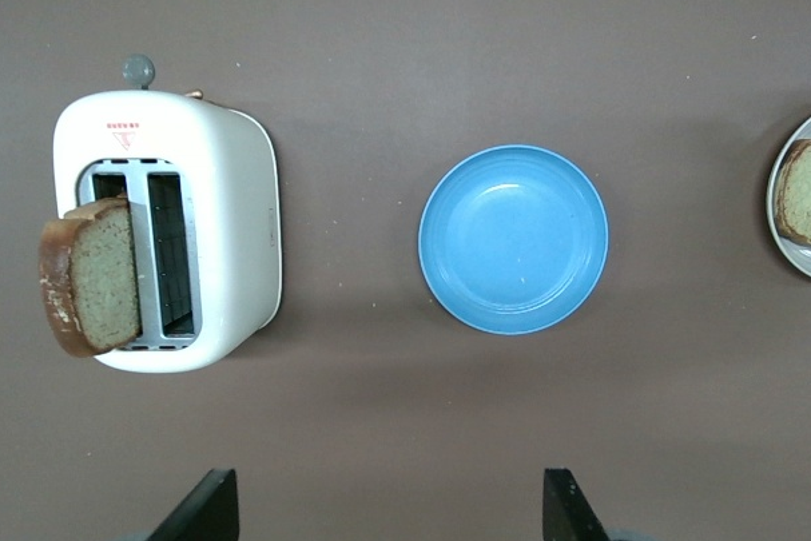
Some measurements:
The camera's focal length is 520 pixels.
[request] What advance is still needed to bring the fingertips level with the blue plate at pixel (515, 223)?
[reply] 39.6 cm
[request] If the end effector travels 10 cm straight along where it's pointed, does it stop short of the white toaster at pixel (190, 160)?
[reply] yes
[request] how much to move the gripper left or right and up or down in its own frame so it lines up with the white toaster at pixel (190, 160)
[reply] 16.6 cm to the left, then 13.4 cm up
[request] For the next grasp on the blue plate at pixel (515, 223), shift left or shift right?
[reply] right
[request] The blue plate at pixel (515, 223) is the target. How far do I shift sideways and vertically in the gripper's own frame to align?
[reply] 10.5 cm to the right, then 9.1 cm up
